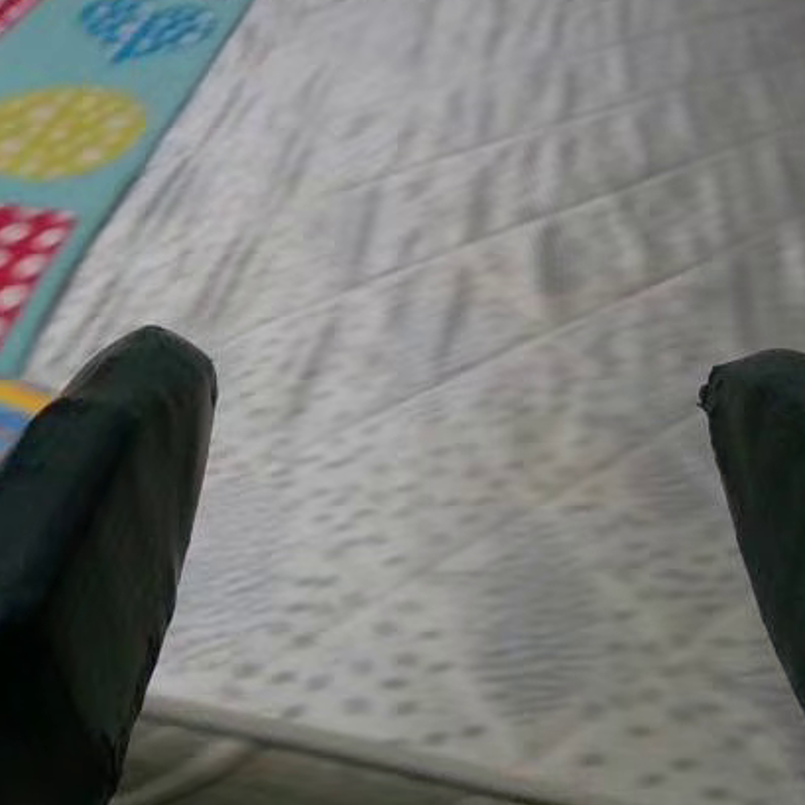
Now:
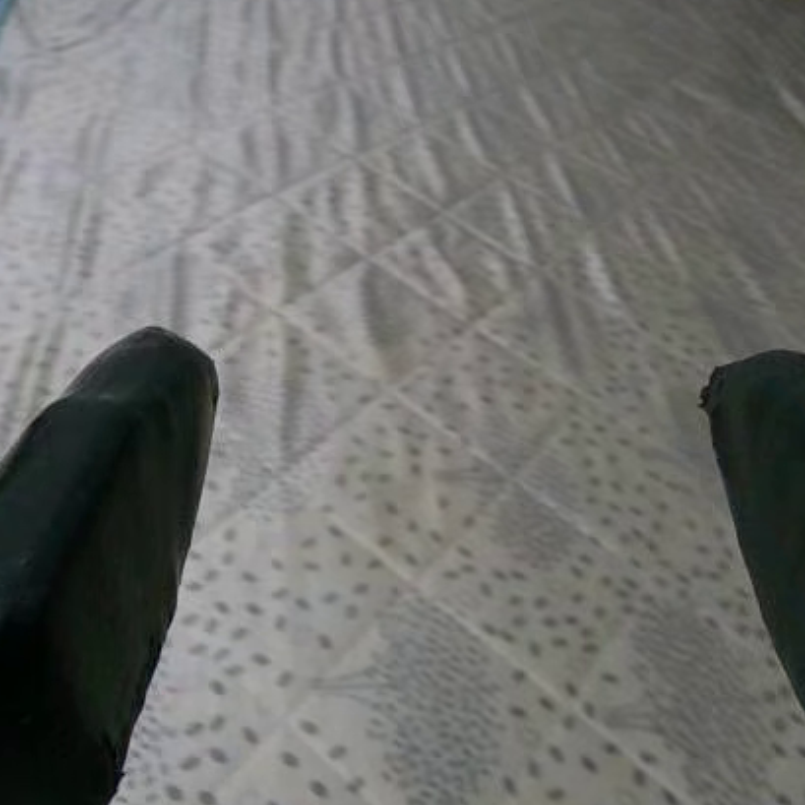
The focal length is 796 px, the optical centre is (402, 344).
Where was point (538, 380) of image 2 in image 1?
[705, 350]
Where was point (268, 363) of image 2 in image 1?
[438, 290]
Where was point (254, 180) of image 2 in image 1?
[456, 134]
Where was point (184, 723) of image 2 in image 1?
[298, 573]
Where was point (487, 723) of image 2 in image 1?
[581, 648]
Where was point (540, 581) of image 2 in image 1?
[665, 535]
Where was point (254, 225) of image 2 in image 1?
[448, 172]
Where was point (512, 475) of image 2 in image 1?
[660, 431]
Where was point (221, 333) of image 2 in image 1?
[400, 260]
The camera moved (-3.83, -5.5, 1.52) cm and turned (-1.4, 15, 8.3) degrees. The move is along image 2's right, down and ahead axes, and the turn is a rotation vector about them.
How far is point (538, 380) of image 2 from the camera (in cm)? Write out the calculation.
Same point in image 1: (705, 350)
Lens distortion: small
Without the rotation = (705, 350) rotated by (1.4, -15, -8.3) degrees = (481, 304)
Parallax in y = 304 - 380 = -76 px
Pixels from centre = 304 - 344 = -40 px
Depth = (focal length × move down - pixels from centre × move ahead) / parallax = (796 × (-5.5) - (-40) × 1.52) / (-76) = (-4378 - (-60.8)) / (-76) = -4317.2 / (-76) = 56.8 cm
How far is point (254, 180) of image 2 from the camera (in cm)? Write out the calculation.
Same point in image 1: (456, 134)
Lens distortion: small
Without the rotation = (456, 134) rotated by (1.4, -15, -8.3) degrees = (212, 118)
Parallax in y = 118 - 180 = -62 px
Pixels from centre = 118 - 344 = -226 px
Depth = (focal length × move down - pixels from centre × move ahead) / parallax = (796 × (-5.5) - (-226) × 1.52) / (-62) = (-4378 - (-343.52)) / (-62) = -4034.48 / (-62) = 65.1 cm
